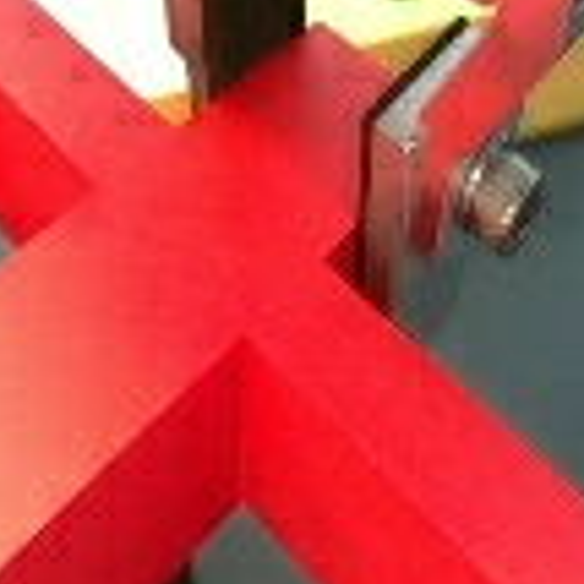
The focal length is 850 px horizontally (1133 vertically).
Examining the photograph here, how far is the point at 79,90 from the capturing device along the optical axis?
14.7cm

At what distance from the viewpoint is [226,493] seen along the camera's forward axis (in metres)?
0.14

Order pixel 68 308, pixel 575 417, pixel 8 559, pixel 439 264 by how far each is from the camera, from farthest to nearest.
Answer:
pixel 575 417, pixel 439 264, pixel 68 308, pixel 8 559

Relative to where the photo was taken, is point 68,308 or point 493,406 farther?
point 493,406

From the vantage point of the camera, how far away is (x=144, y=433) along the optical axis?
0.362 ft

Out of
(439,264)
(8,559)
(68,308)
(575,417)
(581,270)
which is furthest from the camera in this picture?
(581,270)

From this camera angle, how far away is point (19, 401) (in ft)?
0.36

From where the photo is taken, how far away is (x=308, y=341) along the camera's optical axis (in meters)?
0.12

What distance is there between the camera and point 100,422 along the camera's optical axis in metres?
0.11

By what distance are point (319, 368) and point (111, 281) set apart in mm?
32

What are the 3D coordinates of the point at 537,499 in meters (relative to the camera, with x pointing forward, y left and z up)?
(0.108, -0.031, -0.020)

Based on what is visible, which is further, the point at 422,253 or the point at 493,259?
the point at 493,259

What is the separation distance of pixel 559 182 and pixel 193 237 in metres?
0.25

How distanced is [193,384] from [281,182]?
0.03 meters

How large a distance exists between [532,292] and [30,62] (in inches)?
8.55

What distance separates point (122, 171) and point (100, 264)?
0.052ft

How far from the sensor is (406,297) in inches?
5.50

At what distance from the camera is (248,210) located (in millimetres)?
134

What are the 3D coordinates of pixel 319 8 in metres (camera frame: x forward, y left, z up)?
(0.313, -0.010, 0.075)

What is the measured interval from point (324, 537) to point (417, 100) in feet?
0.16

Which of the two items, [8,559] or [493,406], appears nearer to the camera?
[8,559]

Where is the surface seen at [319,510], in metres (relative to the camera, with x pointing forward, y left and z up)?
(0.124, -0.004, -0.024)

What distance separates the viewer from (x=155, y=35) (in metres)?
0.31
